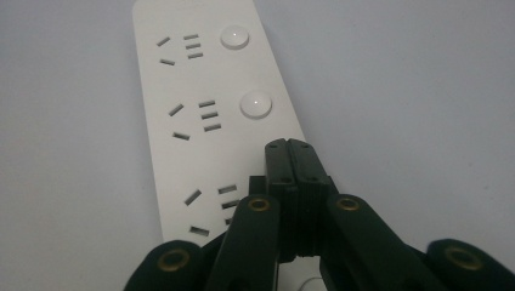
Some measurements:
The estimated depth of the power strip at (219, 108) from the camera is 12.2 centimeters.
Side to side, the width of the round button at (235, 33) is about 1.4 centimeters.
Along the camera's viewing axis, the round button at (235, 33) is 13.7 centimeters out.
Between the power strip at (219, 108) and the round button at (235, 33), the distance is 4.4 centimeters.
